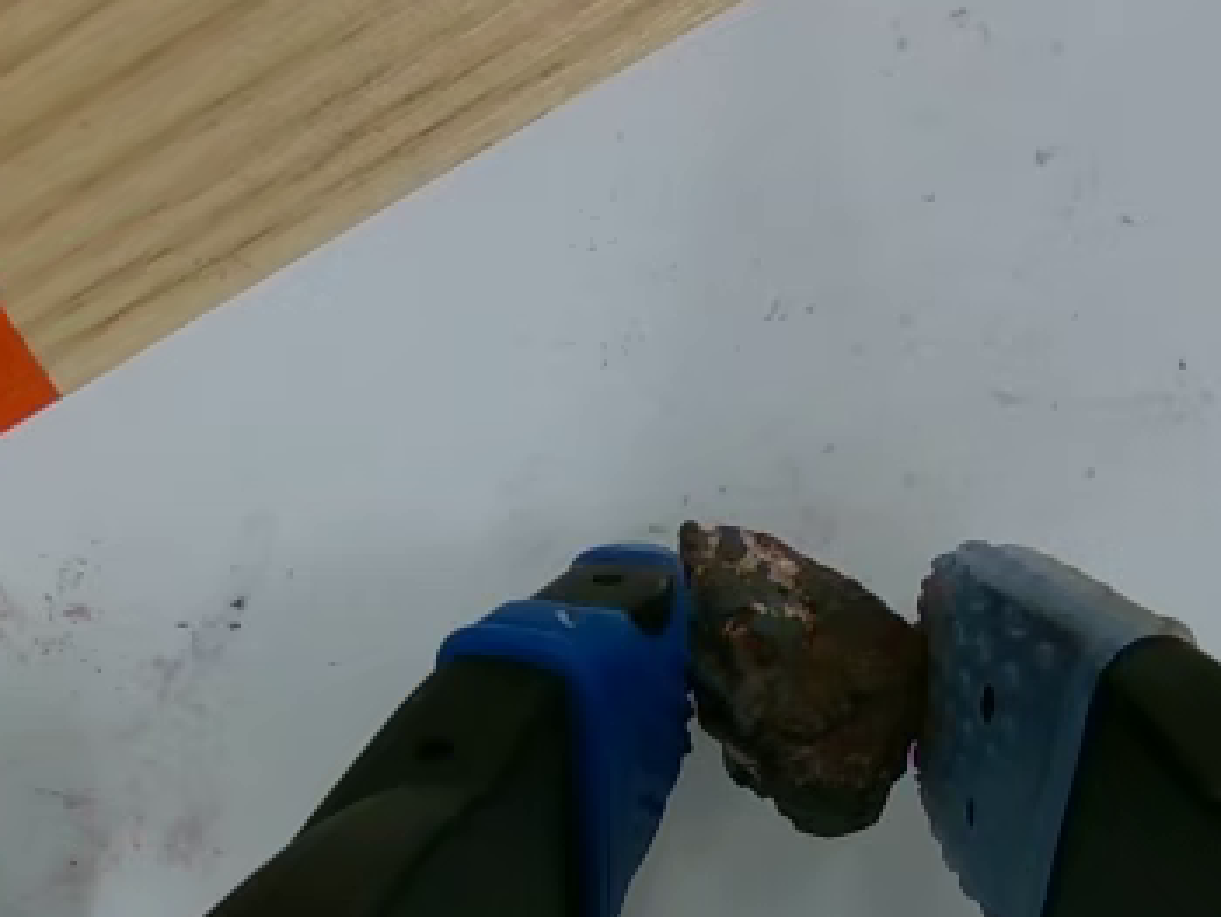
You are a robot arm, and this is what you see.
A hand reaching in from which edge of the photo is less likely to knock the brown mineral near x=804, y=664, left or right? left
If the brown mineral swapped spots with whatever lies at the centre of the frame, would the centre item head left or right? right
